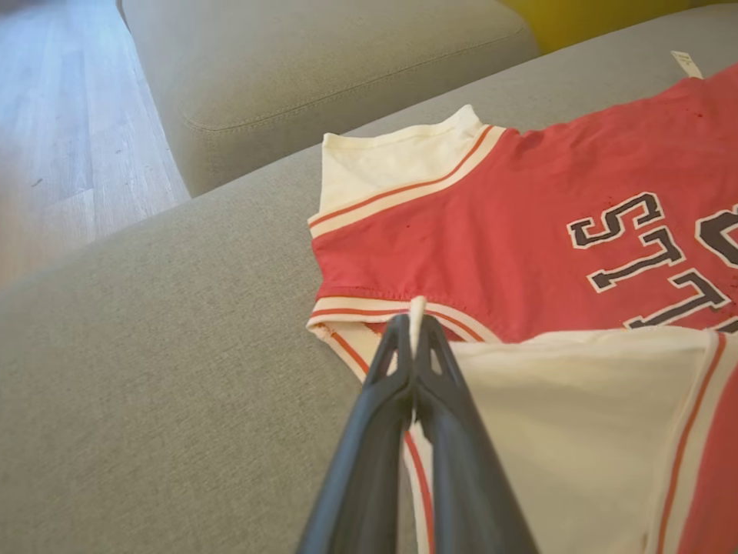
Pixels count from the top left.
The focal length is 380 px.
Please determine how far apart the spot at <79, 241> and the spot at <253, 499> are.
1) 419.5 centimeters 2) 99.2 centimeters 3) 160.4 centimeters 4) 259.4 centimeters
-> 2)
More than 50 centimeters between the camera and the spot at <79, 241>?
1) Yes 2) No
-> 1)
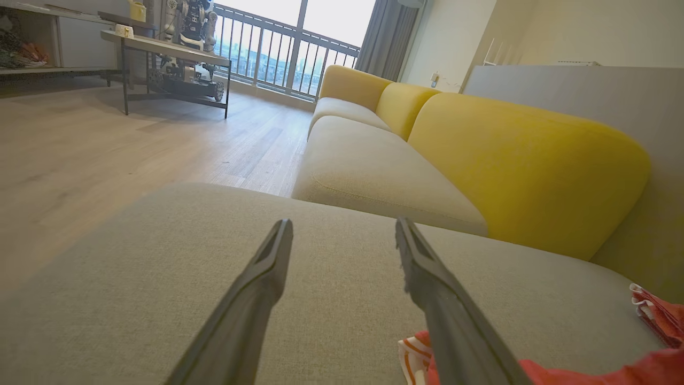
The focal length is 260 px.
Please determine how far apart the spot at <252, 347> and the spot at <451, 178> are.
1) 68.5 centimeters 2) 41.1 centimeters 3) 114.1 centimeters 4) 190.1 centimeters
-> 3)
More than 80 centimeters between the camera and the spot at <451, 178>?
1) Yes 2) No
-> 1)
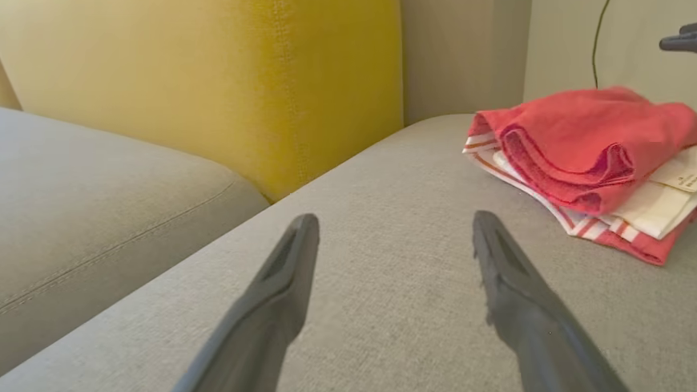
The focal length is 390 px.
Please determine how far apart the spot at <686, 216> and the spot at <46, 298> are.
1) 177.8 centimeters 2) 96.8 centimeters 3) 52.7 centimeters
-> 3)
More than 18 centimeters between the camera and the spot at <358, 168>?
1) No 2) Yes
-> 2)
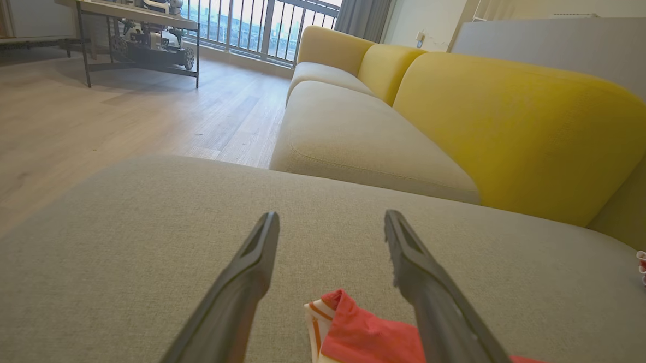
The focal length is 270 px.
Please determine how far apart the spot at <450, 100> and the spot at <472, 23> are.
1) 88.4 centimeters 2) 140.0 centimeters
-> 1)
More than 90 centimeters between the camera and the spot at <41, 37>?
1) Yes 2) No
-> 1)
